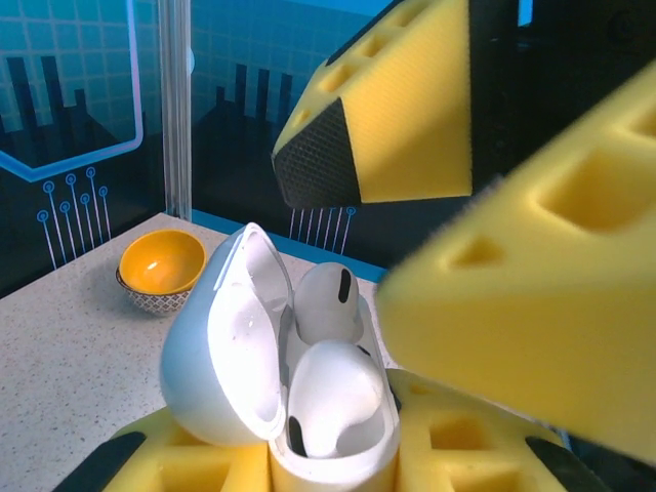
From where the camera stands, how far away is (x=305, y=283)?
93mm

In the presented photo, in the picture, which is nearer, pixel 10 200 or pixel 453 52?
pixel 453 52

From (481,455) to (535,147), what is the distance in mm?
98

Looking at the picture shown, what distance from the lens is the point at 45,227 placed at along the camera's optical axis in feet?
1.894

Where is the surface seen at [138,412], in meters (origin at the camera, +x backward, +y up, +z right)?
(-0.425, -0.180, -0.203)

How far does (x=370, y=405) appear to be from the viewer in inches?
2.41

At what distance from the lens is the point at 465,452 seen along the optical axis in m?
0.057

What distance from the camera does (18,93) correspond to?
0.492m

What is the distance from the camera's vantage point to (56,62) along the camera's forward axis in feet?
1.721

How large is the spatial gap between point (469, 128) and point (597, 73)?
0.101 ft

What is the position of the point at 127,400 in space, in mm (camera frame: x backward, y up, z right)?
(-437, -171, -221)

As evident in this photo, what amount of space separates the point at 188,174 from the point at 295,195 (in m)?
0.772

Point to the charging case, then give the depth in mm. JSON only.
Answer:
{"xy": [220, 350], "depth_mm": 53}

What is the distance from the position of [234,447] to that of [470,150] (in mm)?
96

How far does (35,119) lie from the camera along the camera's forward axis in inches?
20.43

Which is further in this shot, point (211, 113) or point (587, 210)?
point (211, 113)

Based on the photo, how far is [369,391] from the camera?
61 millimetres

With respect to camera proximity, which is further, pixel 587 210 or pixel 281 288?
pixel 281 288
